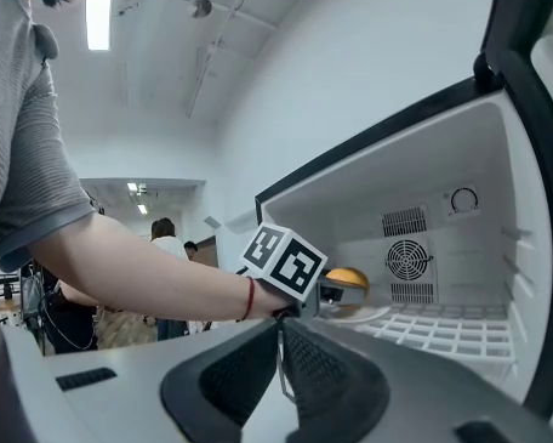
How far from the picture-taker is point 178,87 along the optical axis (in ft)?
6.981

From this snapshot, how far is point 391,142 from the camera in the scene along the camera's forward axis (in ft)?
0.525

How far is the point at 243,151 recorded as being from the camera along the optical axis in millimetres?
1955

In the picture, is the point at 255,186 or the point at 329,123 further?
the point at 255,186

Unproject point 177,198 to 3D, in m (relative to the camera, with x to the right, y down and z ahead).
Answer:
(-2.378, -0.571, 4.114)

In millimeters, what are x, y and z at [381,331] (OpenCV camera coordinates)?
(156, 162, 224)

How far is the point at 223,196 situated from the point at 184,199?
202.9 centimetres

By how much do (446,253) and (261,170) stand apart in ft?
5.135

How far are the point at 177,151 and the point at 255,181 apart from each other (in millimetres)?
1467

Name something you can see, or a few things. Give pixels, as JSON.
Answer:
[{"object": "strip light", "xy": [104, 4]}]

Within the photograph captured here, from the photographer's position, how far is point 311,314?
0.219 meters

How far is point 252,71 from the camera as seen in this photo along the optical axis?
67.64 inches

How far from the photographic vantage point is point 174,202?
14.104 ft

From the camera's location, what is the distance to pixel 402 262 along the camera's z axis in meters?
0.324

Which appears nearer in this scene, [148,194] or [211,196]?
[211,196]

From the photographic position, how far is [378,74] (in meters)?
0.696

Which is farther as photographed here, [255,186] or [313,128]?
[255,186]

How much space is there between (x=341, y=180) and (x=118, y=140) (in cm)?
293.6
